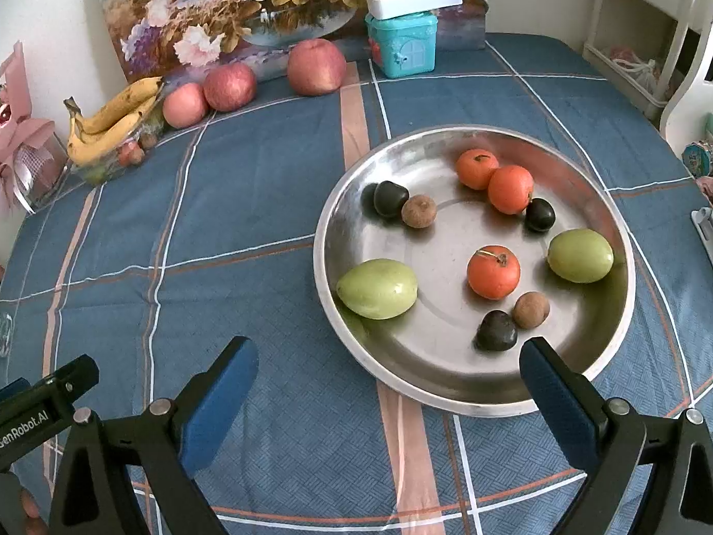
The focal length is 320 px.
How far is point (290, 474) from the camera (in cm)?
15.6
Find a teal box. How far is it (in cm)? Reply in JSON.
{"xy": [403, 43], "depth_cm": 32.4}
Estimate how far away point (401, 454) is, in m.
0.16
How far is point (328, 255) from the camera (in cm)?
20.7
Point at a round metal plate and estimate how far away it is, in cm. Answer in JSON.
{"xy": [423, 352], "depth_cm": 19.4}
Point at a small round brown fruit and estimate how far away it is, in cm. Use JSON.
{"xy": [420, 208], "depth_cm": 22.8}
